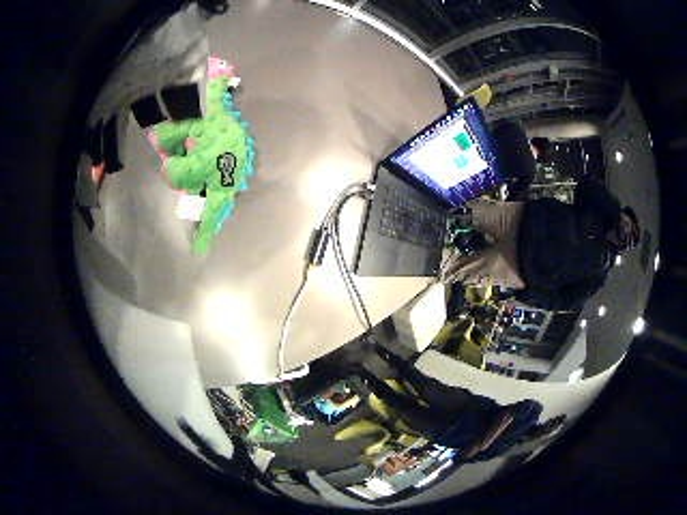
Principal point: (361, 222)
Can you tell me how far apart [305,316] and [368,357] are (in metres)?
1.47

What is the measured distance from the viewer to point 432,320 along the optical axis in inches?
46.71

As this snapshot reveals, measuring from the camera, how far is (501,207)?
63.0 centimetres

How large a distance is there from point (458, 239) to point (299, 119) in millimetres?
632

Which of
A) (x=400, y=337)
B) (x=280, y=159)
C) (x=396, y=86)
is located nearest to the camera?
(x=280, y=159)

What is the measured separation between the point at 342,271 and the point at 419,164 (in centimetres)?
29.3

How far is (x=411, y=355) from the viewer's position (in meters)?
1.57

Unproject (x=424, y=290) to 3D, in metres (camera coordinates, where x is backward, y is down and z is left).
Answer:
(-1.160, 0.605, -0.476)

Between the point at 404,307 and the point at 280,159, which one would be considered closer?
the point at 280,159

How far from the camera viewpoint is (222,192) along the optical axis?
0.15 meters

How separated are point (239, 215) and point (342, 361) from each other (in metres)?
1.46

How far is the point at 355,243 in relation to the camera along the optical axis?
0.33m

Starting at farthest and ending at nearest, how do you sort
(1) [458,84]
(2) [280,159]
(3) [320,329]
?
(1) [458,84], (3) [320,329], (2) [280,159]

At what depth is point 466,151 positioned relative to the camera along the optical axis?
312 millimetres

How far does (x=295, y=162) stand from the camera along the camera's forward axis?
0.26 m

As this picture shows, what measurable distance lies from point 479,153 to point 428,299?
118.7 centimetres

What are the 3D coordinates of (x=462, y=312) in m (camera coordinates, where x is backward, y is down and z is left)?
(-1.897, 1.437, -1.451)

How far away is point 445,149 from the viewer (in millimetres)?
312

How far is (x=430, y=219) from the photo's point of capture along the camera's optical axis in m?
0.48

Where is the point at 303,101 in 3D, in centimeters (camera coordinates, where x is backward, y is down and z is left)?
(-25.9, -21.9, 11.7)

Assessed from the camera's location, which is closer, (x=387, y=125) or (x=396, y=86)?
(x=387, y=125)

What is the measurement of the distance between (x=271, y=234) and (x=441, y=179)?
0.42m

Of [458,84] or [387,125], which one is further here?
[458,84]
